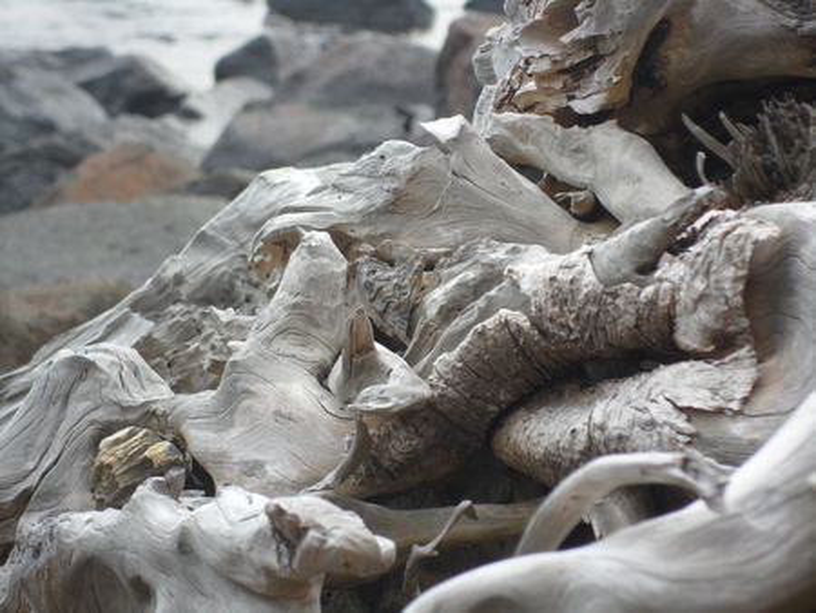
Depth of the smooth rounded stone at (301, 136) from the viewer (metres)? Roughly is fine. Leave out the unit.
4.7
